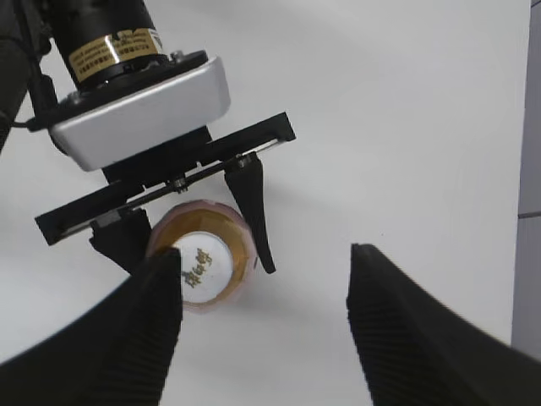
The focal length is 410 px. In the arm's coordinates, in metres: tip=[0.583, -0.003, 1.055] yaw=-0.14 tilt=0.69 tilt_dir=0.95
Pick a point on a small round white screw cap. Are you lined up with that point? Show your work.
Small round white screw cap: pixel (203, 269)
Spot straight below the gripper: (216, 271)
Offset right in the picture ≈ -0.005 m
Offset up in the picture ≈ 0.001 m
Picture right, in the arm's axes = (cos(yaw), sin(yaw)) = (cos(-0.14), sin(-0.14)) = (0.990, -0.140)
Picture up, in the arm's axes = (-sin(yaw), cos(yaw)) = (0.140, 0.990)
Move = offset right · picture right + offset up · picture up = -0.005 · (0.990, -0.140) + 0.001 · (0.140, 0.990) = (-0.005, 0.002) m
Target = tip + move = (0.583, -0.003) + (-0.005, 0.002) = (0.578, -0.001) m
Distance to move = √((-0.005)² + 0.002²) = 0.005 m
Lined up (within 0.02 m)? 0.005 < 0.02, so yes
